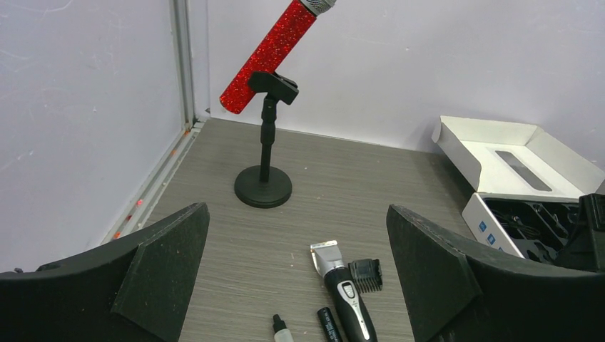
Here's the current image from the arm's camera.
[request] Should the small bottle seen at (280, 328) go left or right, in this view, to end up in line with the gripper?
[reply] right
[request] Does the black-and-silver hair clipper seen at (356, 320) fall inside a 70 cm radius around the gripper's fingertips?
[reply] yes
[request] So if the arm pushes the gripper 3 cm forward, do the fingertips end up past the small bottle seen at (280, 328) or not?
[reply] yes
